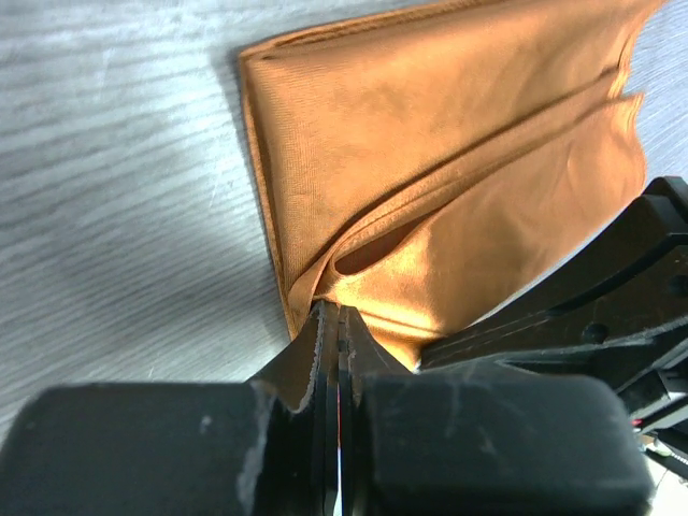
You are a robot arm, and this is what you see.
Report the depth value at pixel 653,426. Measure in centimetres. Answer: 17.9 centimetres
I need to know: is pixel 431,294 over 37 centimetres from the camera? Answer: no
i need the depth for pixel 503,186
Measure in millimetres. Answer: 205 millimetres
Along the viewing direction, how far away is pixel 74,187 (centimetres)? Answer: 9.1 centimetres
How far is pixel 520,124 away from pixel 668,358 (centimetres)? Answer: 11.6 centimetres
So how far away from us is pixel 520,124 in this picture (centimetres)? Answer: 19.8 centimetres
